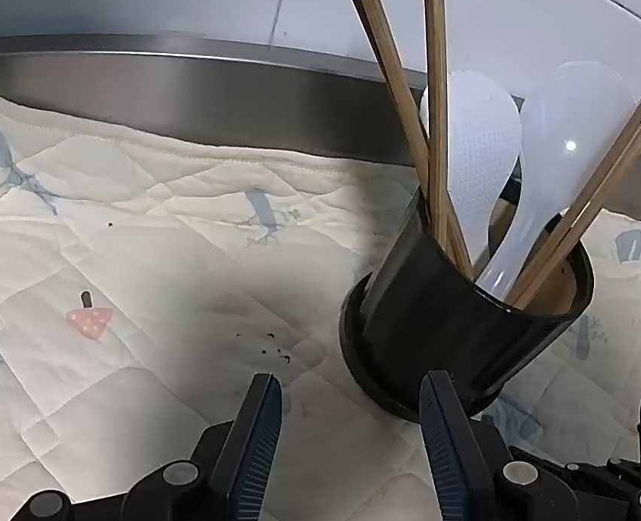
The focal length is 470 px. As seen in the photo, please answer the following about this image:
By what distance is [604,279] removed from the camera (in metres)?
0.384

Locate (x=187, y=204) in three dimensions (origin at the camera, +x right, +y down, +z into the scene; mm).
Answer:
(-91, -38, 310)

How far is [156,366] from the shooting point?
0.790 ft

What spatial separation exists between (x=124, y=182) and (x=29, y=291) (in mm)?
94

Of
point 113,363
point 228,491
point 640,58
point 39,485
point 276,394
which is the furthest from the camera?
point 640,58

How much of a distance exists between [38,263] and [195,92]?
5.69 inches

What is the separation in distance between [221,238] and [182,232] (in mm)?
27

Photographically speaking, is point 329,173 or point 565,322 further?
point 329,173

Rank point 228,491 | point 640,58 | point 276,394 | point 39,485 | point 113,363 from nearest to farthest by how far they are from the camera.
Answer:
1. point 228,491
2. point 276,394
3. point 39,485
4. point 113,363
5. point 640,58

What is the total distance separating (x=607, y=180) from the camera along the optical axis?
0.712 feet

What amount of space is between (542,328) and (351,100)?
0.597 feet

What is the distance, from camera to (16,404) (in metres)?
0.201

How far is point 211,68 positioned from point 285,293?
0.145 meters

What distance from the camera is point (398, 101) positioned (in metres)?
0.194

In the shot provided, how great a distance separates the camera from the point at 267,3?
0.252 metres

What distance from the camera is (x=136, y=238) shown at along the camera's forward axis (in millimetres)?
289

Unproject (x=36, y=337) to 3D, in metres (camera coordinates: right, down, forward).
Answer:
(-0.162, 0.043, 0.229)

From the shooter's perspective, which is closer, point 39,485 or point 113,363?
point 39,485

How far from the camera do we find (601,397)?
0.982ft

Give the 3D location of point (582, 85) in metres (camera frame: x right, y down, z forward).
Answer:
(0.146, -0.099, 0.221)

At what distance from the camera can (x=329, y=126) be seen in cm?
29.8

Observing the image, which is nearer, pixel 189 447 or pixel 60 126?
pixel 189 447

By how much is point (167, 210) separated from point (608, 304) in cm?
37.6
